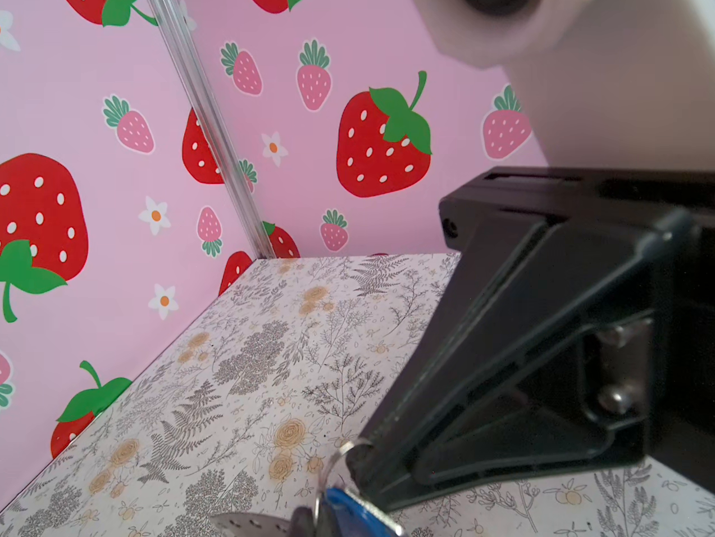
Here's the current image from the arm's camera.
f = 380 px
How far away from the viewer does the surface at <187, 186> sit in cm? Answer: about 73.4 cm
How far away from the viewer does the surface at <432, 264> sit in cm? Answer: about 63.7 cm
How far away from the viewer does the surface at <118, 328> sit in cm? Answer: about 59.7 cm
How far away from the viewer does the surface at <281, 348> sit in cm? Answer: about 55.4 cm
